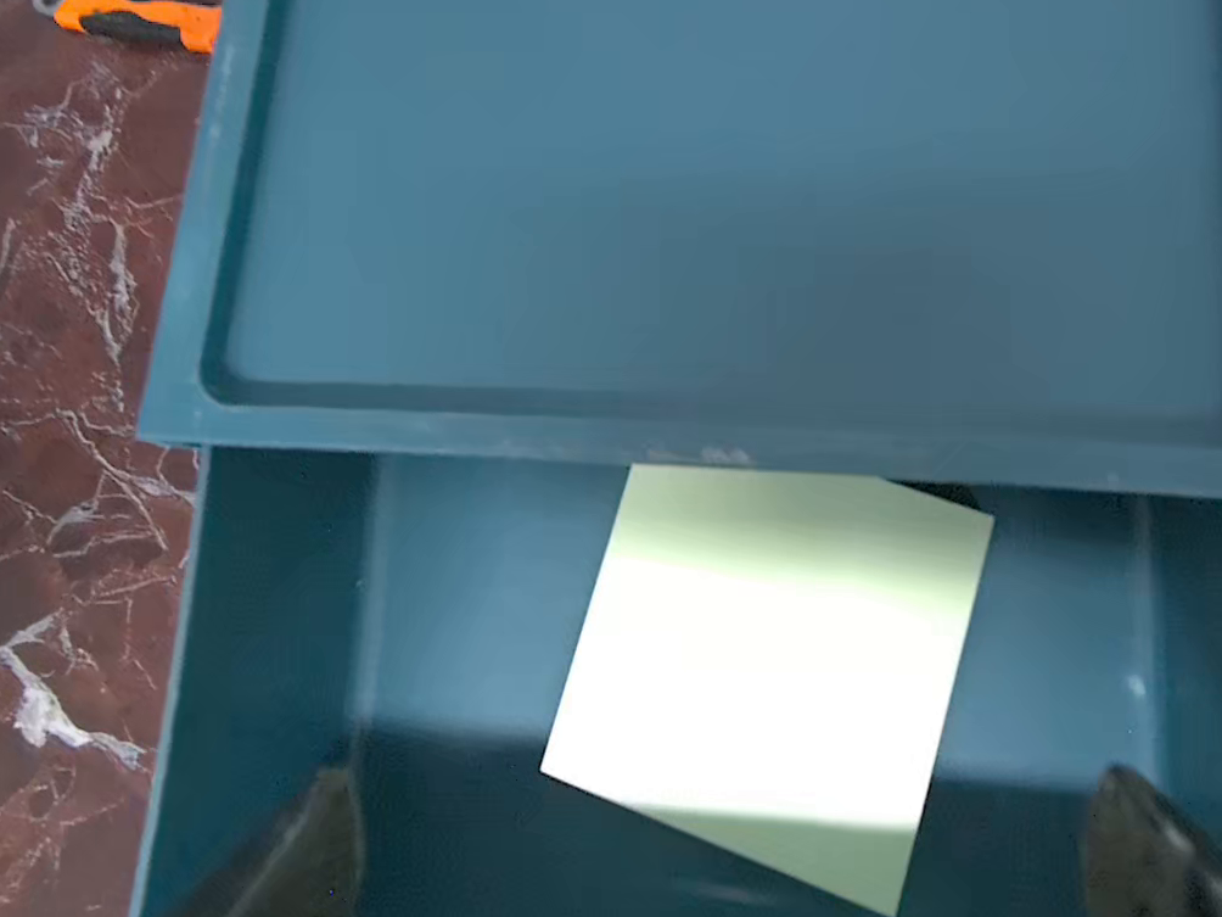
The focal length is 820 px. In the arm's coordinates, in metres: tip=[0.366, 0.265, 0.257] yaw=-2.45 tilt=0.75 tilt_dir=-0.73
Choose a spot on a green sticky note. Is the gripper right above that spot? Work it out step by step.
Green sticky note: pixel (782, 599)
Going straight down, the gripper lands at: (769, 724)
Offset right in the picture: about 0.002 m
Offset up in the picture: about 0.022 m
Picture right, in the arm's axes = (cos(yaw), sin(yaw)) = (cos(-2.45), sin(-2.45)) = (-0.770, -0.638)
Picture up, in the arm's axes = (-sin(yaw), cos(yaw)) = (0.638, -0.770)
Move = offset right * picture right + offset up * picture up = 0.002 * (-0.770, -0.638) + 0.022 * (0.638, -0.770) = (0.012, -0.018) m
Target = tip + move = (0.366, 0.265) + (0.012, -0.018) = (0.378, 0.247) m
Distance to move = sqrt(0.012^2 + (-0.018)^2) = 0.022 m
Lined up (within 0.02 m)? 0.022 >= 0.02, so no
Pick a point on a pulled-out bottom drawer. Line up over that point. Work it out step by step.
Pulled-out bottom drawer: pixel (392, 583)
Going straight down, the gripper lands at: (769, 724)
Offset right in the picture: about -0.092 m
Offset up in the picture: about 0.024 m
Picture right, in the arm's axes = (cos(yaw), sin(yaw)) = (cos(-2.45), sin(-2.45)) = (-0.770, -0.638)
Picture up, in the arm's axes = (-sin(yaw), cos(yaw)) = (0.638, -0.770)
Move = offset right * picture right + offset up * picture up = -0.092 * (-0.770, -0.638) + 0.024 * (0.638, -0.770) = (0.086, 0.040) m
Target = tip + move = (0.366, 0.265) + (0.086, 0.040) = (0.452, 0.305) m
Distance to move = sqrt(0.086^2 + 0.040^2) = 0.095 m
Lined up to begin with (within 0.02 m)? 0.095 >= 0.02, so no
